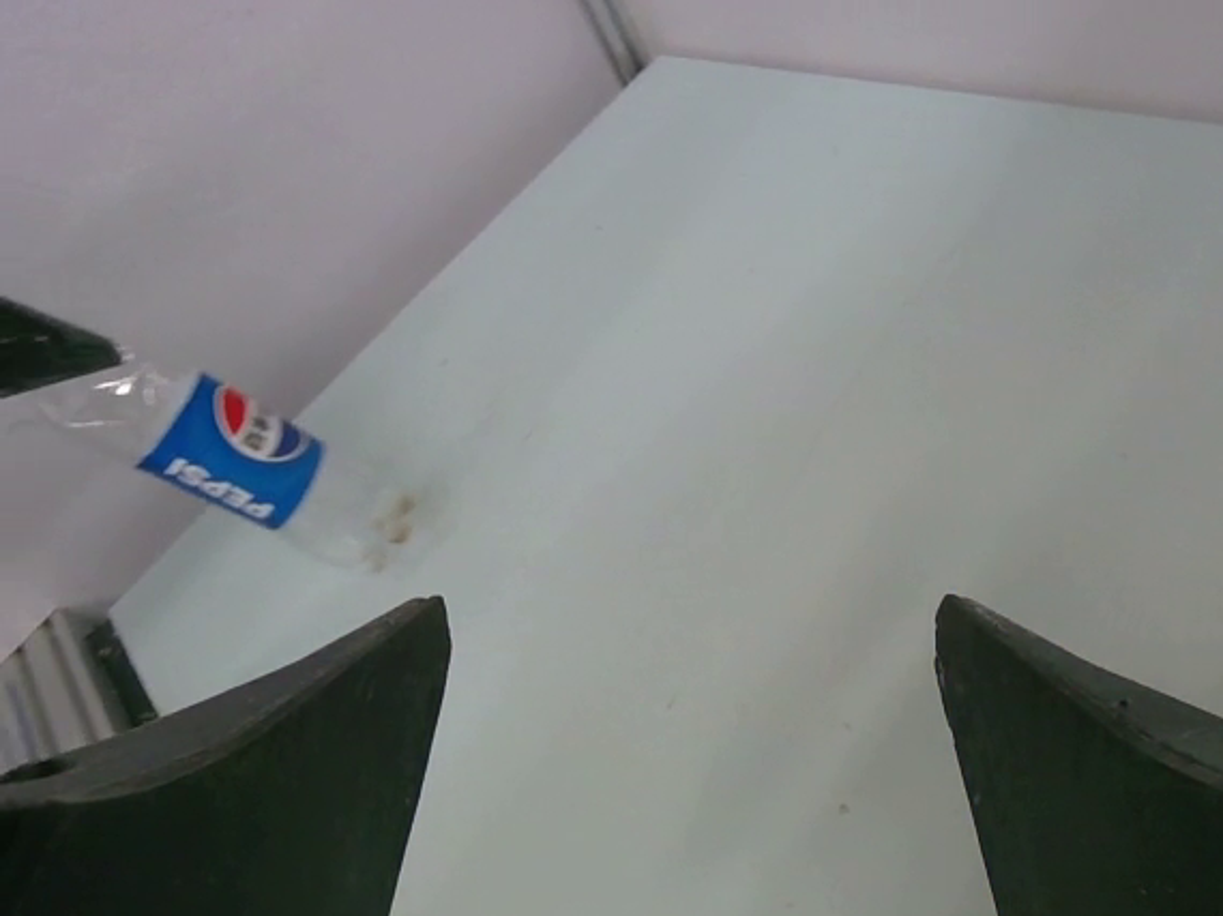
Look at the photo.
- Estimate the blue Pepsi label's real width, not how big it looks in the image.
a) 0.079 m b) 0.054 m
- a
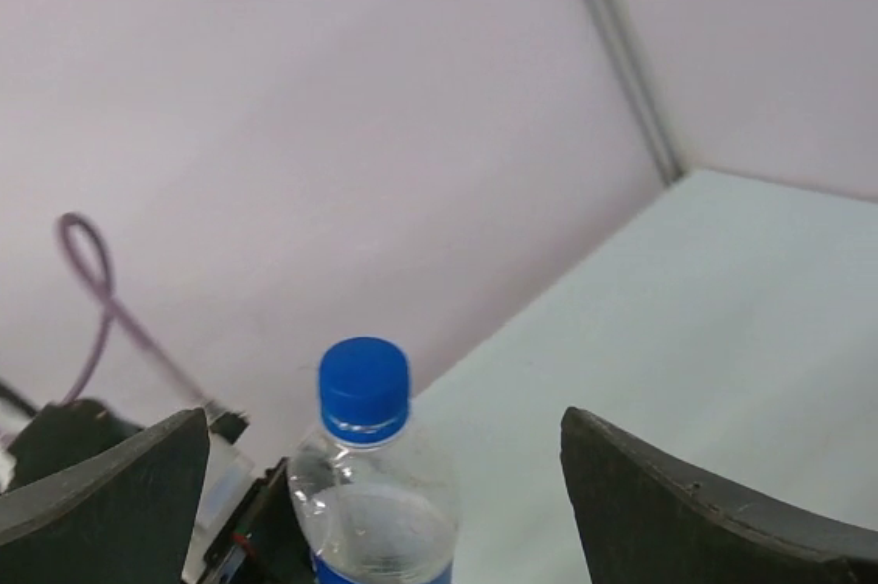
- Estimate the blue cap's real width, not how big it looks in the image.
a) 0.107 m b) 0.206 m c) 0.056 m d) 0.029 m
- d
